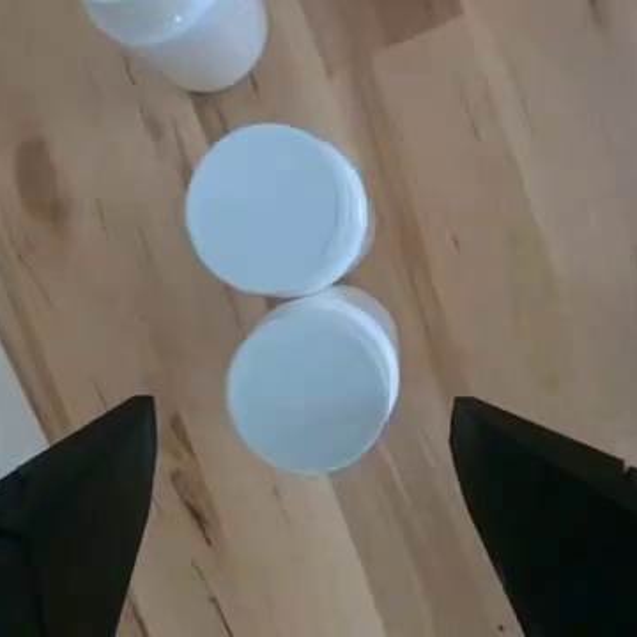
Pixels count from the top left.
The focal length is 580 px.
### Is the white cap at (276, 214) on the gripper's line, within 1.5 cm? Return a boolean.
false

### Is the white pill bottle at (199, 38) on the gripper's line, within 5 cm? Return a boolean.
false

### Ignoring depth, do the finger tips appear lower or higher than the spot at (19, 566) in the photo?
higher

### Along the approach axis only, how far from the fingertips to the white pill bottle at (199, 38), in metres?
0.066 m

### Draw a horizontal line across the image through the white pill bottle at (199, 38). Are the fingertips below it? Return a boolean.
true

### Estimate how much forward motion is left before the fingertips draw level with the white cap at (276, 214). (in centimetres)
2.5 cm

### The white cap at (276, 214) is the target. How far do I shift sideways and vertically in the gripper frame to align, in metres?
left by 0.006 m, then up by 0.034 m

